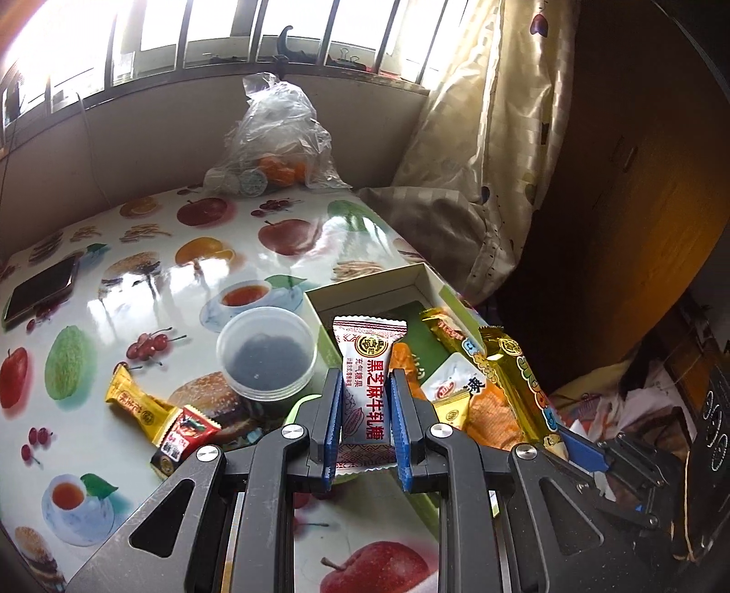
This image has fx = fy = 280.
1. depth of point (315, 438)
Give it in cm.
7.5 centimetres.
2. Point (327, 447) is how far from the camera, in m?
0.074 metres.
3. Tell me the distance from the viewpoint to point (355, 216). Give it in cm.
41.5 centimetres.
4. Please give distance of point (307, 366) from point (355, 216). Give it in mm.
299 millimetres.
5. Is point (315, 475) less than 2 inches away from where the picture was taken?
Nope.
